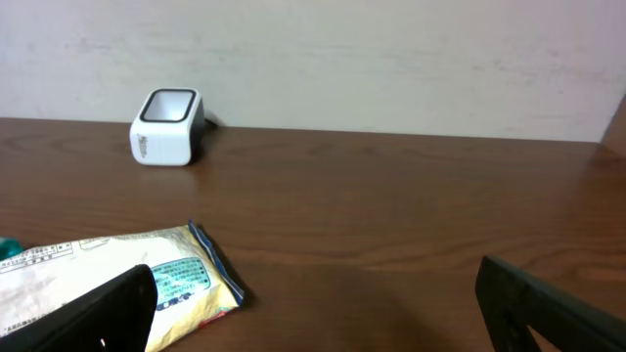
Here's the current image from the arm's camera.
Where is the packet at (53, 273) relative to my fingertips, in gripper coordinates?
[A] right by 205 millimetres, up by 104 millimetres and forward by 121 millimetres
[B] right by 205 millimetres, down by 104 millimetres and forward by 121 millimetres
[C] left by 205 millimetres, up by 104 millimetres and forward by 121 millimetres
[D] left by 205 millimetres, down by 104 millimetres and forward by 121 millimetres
D
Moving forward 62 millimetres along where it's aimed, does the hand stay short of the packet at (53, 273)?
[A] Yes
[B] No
A
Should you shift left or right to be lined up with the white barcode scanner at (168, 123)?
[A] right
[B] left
B
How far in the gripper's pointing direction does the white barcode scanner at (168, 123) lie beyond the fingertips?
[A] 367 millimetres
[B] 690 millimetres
A
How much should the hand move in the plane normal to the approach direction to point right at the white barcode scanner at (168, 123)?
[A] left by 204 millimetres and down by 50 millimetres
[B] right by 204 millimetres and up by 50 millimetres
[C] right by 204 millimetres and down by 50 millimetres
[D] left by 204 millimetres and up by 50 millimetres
A
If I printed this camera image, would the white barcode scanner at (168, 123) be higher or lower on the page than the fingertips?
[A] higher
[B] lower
A
